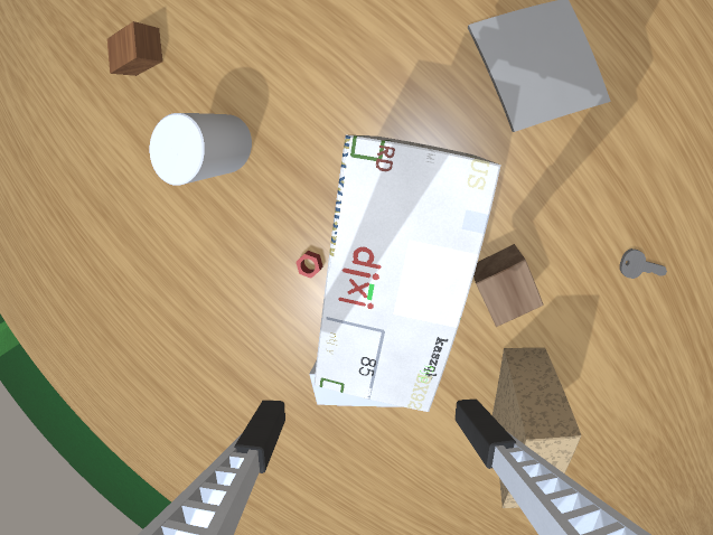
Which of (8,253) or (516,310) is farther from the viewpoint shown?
(8,253)

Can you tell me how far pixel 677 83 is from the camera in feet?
0.513

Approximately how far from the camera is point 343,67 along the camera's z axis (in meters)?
0.207

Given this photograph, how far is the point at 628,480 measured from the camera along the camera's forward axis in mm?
277

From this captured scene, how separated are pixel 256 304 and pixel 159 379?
0.181 meters

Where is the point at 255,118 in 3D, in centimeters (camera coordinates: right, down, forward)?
(-7.0, -10.4, 22.9)

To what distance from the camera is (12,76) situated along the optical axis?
25.6 centimetres

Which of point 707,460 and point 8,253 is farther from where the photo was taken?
point 8,253

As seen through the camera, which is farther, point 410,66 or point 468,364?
point 468,364

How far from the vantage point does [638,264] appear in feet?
0.670

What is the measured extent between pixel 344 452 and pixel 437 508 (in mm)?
135

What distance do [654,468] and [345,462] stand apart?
14.11 inches

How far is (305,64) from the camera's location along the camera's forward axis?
8.27 inches

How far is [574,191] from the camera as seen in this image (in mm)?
203

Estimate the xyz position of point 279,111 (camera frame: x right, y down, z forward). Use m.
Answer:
(-0.052, -0.106, 0.225)

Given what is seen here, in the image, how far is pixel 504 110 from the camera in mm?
196

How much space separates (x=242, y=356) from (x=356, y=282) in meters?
0.193
